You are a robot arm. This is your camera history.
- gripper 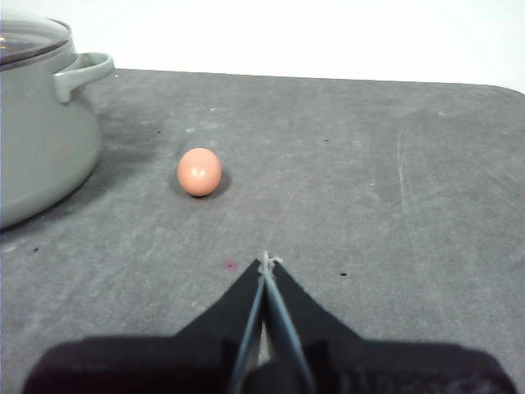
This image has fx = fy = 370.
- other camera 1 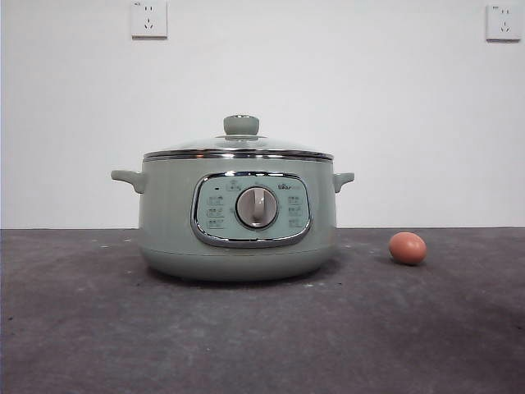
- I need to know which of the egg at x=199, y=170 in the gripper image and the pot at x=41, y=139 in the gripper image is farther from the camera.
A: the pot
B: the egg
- B: the egg
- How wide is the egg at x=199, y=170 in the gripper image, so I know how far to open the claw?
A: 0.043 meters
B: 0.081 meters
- A: 0.043 meters
